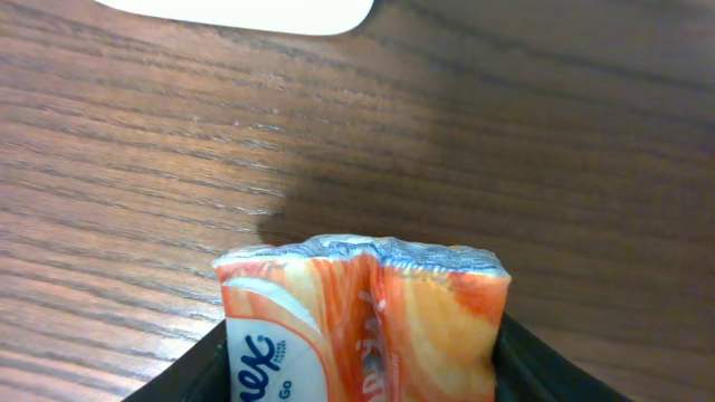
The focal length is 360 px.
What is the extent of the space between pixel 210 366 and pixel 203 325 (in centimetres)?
5.0

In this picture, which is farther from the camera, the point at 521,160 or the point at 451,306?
the point at 521,160

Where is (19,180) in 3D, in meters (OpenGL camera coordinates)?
(-0.102, 0.006, -0.110)

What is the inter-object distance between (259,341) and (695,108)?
0.482ft

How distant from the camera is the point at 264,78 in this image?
0.113 m

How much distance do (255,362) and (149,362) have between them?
5.9 cm

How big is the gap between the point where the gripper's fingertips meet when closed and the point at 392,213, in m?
0.037

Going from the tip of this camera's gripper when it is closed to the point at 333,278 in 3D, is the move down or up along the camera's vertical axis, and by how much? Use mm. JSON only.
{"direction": "up", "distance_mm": 20}

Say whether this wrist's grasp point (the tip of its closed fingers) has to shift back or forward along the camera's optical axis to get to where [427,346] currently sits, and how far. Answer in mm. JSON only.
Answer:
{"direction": "back", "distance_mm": 25}

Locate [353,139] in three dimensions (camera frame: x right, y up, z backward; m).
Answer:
(0.000, 0.019, -0.112)

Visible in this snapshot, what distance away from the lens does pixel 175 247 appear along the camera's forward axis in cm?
11.0

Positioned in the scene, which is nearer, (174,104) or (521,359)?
(521,359)

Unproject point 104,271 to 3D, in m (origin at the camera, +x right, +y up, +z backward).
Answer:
(-0.076, -0.022, -0.109)

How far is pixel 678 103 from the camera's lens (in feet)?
0.378

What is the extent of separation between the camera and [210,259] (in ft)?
0.359

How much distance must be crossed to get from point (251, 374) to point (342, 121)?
0.243 feet

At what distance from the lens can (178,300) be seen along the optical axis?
10.9 cm

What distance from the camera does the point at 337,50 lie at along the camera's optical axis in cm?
11.4

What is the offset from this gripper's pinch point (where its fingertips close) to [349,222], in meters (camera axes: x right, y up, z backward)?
(-0.001, 0.028, -0.016)

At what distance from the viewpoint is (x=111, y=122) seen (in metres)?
0.111

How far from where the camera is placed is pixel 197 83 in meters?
0.113

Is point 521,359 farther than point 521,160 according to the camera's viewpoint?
No

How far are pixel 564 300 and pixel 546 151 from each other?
0.047 metres

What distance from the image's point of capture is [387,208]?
0.365ft

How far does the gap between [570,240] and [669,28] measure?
7.7 centimetres
